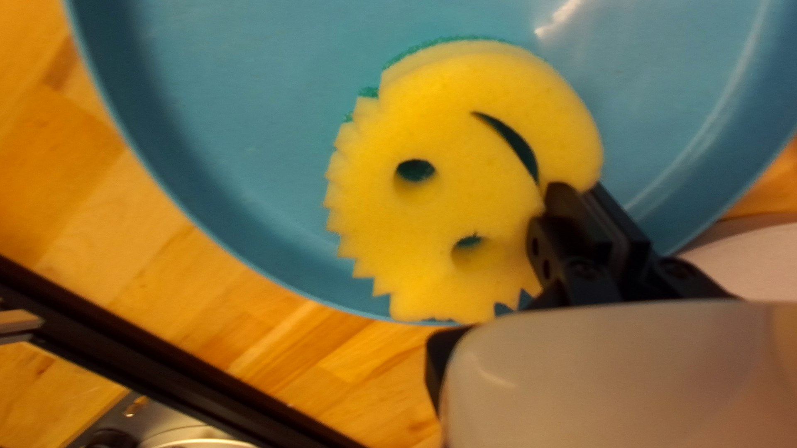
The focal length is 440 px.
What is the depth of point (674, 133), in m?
0.186
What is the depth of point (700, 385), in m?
0.065
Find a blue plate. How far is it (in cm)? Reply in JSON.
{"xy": [231, 76], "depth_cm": 16.3}
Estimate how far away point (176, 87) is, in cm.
16.3
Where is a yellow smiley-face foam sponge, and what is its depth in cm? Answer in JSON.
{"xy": [433, 201], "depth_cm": 15.3}
